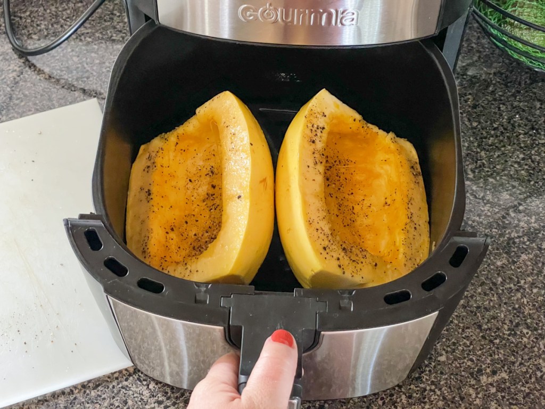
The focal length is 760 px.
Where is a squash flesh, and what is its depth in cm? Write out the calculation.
Position in the image: (348, 199)
Edges: (317, 95), (376, 285)
Apparent span = sqrt((376 - 317)^2 + (285 - 95)^2) = 199 px
Actual span ≈ 13.7 cm
Depth = focal length * actual span / apparent span = 760 * 13.7 / 199 = 52.3 cm
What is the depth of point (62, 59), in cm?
66.7
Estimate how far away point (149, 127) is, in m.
0.56
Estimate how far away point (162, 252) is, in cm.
51.3
